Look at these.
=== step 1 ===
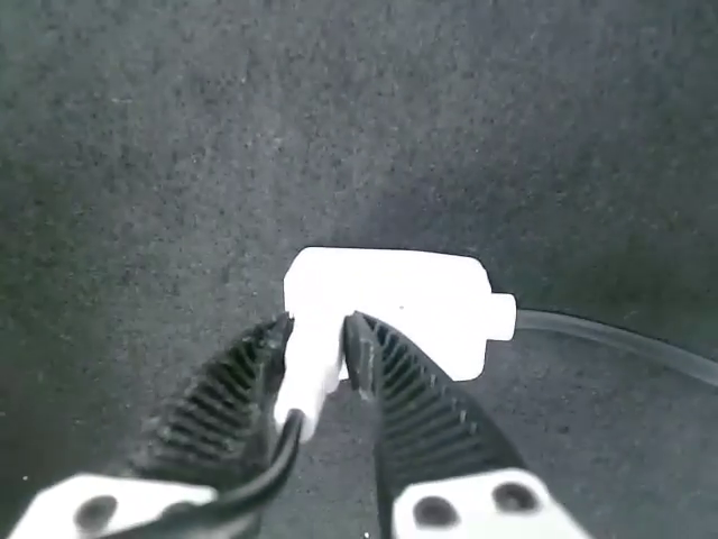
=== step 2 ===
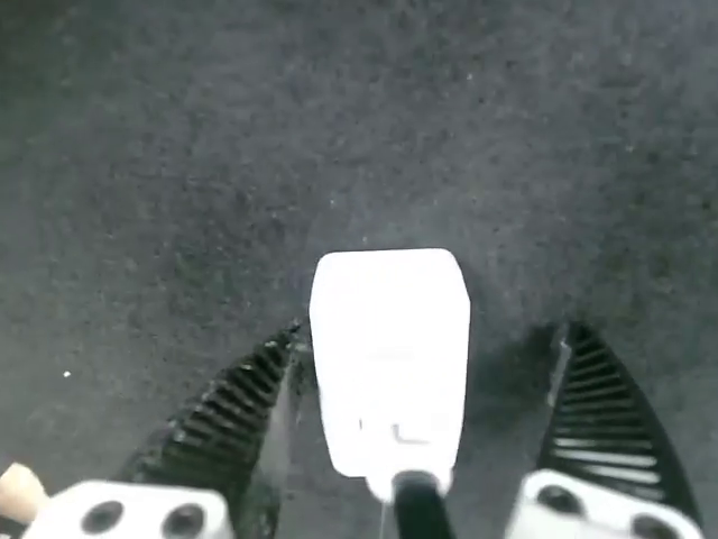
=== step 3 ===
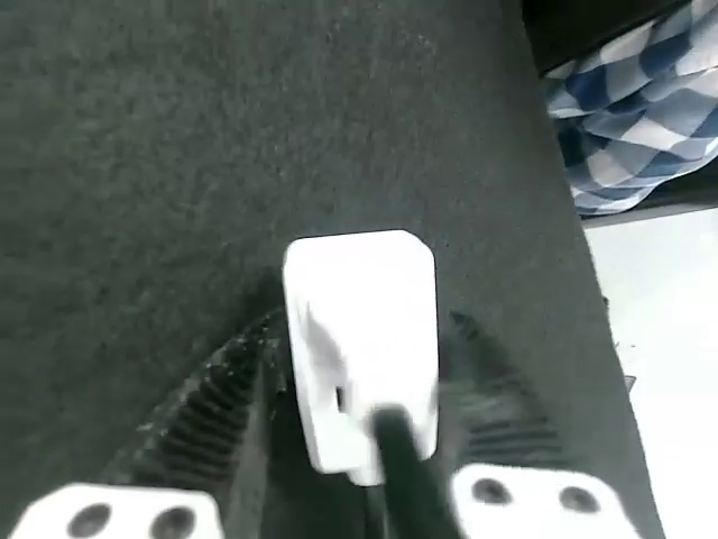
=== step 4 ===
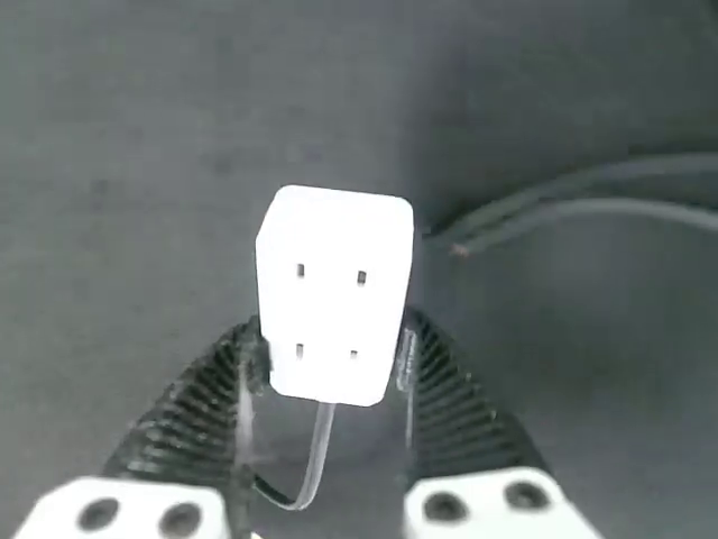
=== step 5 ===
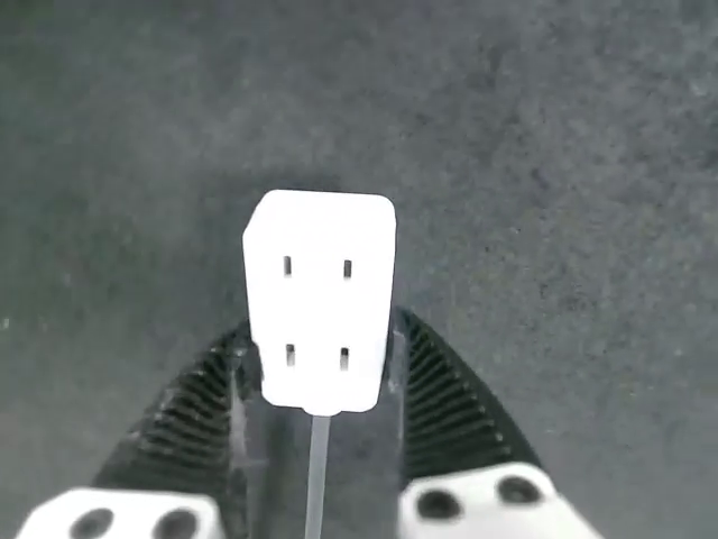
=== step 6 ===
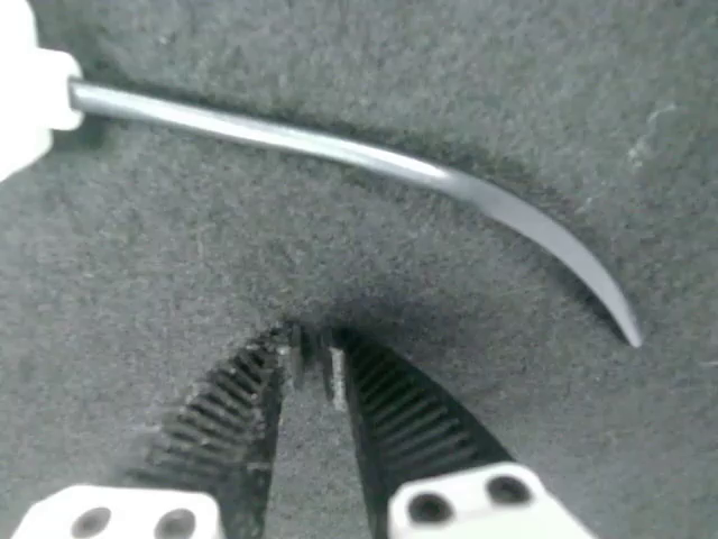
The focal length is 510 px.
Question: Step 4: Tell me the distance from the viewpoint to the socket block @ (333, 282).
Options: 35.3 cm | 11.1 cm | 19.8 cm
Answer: 11.1 cm

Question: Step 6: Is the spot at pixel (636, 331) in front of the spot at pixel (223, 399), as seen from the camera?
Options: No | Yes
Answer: No

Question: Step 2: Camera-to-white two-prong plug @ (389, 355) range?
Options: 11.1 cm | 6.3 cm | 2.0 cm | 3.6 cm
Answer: 11.1 cm

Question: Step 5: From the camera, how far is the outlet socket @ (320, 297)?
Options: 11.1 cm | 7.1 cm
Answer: 11.1 cm

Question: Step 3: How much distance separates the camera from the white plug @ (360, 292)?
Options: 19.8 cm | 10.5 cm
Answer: 10.5 cm

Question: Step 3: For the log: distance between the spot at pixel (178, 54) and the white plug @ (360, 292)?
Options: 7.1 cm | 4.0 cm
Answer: 7.1 cm

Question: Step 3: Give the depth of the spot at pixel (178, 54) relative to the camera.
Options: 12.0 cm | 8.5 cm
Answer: 12.0 cm

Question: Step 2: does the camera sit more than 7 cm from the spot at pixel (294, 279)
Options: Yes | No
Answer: Yes

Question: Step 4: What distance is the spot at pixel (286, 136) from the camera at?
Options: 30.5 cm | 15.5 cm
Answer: 15.5 cm

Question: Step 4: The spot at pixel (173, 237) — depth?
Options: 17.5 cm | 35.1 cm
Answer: 17.5 cm

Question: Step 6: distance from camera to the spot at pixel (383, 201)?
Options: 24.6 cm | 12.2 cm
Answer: 12.2 cm

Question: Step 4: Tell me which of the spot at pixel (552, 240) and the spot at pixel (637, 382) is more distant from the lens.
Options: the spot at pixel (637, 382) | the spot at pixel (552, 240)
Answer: the spot at pixel (637, 382)

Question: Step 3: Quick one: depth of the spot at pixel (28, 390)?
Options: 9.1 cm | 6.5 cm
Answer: 9.1 cm

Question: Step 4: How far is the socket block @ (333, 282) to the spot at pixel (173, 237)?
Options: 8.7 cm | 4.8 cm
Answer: 8.7 cm

